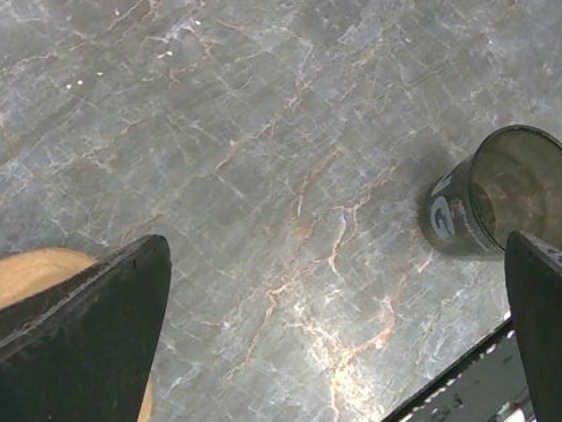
Measured from the camera, pixel (78, 302) is 10.3 centimeters away.
In the real scene, pixel (267, 340) and pixel (553, 235) are separated by 19.7 centimeters, point to point.
The camera sees pixel (427, 173) at a depth of 43.5 centimeters.
